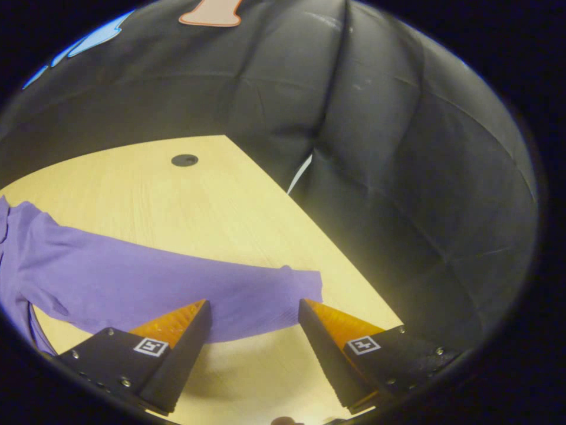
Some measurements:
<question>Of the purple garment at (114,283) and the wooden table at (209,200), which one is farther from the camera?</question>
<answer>The wooden table.</answer>
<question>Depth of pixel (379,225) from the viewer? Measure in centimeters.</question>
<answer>46.6 centimeters.</answer>
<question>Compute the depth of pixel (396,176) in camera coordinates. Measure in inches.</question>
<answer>16.1 inches.</answer>
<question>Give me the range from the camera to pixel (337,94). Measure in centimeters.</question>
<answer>43.2 centimeters.</answer>
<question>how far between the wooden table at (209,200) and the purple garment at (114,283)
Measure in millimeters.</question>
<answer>173 millimeters.</answer>
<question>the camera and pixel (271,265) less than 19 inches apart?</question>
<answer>Yes.</answer>
